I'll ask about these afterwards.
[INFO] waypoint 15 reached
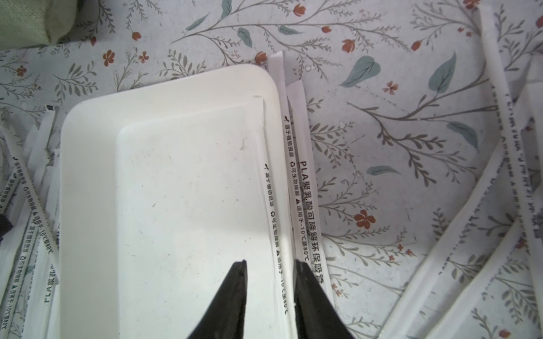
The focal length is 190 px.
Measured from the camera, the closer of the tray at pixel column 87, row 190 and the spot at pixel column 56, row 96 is the tray at pixel column 87, row 190.
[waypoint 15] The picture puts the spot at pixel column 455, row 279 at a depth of 5.5 inches.
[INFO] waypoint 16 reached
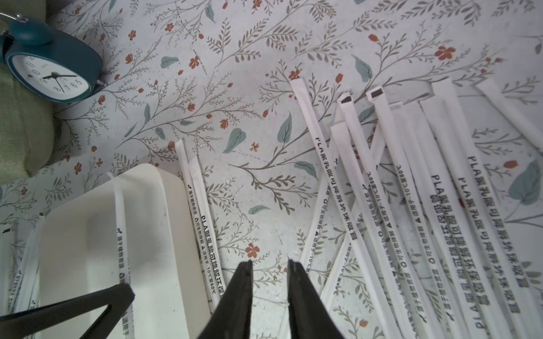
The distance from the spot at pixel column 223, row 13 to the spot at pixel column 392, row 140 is 10.3 inches.
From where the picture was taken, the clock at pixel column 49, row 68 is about 10.2 inches away.
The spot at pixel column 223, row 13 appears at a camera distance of 10.2 inches.
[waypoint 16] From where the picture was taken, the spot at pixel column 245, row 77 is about 9.2 inches away.
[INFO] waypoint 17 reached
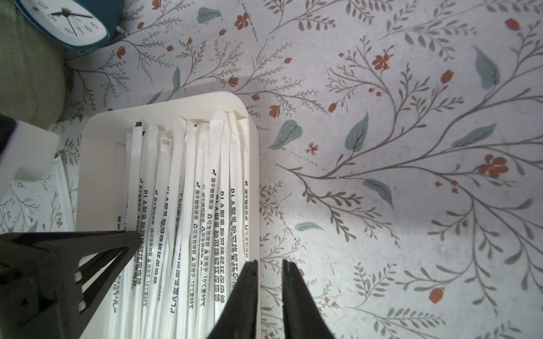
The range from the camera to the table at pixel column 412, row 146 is 5.9 inches.
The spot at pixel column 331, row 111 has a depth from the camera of 6.6 inches.
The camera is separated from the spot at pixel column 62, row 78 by 9.7 inches.
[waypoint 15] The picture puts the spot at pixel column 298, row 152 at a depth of 6.5 inches.
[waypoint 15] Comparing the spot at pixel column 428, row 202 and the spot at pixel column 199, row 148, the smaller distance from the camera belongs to the spot at pixel column 428, row 202.
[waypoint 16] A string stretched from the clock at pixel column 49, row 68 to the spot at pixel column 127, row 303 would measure 12.3 inches.
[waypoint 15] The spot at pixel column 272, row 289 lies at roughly 6.2 inches from the camera.
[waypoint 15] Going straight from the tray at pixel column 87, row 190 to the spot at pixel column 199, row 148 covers 4.3 inches.
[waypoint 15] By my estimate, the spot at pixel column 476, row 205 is 5.4 inches from the camera.
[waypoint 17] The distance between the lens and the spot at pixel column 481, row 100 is 5.5 inches.
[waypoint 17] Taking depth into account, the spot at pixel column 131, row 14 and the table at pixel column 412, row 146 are 14.0 inches apart.
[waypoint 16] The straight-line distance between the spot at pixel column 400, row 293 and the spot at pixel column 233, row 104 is 9.3 inches.
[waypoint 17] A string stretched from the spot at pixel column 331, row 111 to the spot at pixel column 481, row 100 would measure 4.1 inches.
